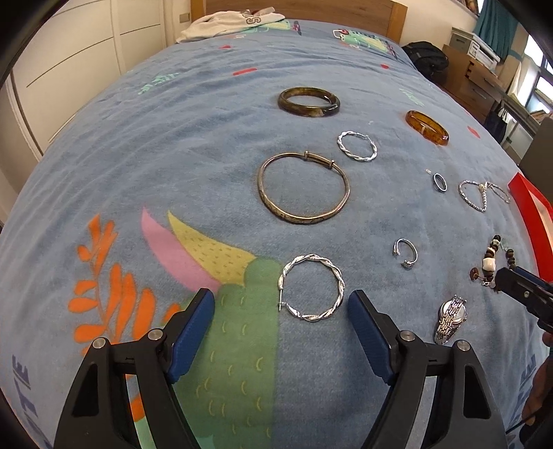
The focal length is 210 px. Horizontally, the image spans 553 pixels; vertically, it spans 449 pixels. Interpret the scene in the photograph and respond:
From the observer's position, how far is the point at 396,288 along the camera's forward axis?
0.120 m

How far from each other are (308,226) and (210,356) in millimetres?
98

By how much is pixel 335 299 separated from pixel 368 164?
0.122 m

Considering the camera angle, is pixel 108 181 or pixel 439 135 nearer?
pixel 108 181

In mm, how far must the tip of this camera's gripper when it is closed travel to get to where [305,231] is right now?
40

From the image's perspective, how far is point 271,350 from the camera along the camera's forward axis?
0.323ft

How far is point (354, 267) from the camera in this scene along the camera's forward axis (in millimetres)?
125

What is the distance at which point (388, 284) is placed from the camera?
12.1 cm

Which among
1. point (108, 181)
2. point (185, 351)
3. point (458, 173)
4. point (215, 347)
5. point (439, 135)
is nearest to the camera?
point (185, 351)

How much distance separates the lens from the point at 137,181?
0.144 metres

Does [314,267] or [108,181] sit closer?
[314,267]

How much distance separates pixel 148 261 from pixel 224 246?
0.052 meters

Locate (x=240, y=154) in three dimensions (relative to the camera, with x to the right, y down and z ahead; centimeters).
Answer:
(-3.3, -6.6, 16.4)

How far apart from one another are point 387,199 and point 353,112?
0.139 meters

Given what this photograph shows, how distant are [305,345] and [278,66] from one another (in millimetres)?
434

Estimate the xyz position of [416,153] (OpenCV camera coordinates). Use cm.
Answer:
(15.1, -9.1, 18.9)

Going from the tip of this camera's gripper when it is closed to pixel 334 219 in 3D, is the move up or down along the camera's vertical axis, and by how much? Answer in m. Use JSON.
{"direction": "up", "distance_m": 0.046}

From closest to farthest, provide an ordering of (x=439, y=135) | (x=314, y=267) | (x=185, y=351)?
(x=185, y=351) → (x=314, y=267) → (x=439, y=135)

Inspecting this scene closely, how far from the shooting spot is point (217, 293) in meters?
0.110

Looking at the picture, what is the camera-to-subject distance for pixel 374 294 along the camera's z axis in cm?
11.8

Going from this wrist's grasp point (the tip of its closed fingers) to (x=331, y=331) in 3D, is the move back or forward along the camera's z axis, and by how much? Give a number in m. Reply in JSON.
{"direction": "back", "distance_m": 0.025}

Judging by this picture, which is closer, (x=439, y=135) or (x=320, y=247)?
(x=320, y=247)

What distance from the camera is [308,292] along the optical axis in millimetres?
116

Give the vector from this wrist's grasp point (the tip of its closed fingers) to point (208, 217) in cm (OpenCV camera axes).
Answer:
(-4.7, -4.7, 0.3)

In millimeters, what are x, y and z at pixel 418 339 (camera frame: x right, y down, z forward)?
(55, 42, 65)

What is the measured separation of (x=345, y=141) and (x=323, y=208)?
0.088m

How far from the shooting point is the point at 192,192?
14.2 centimetres
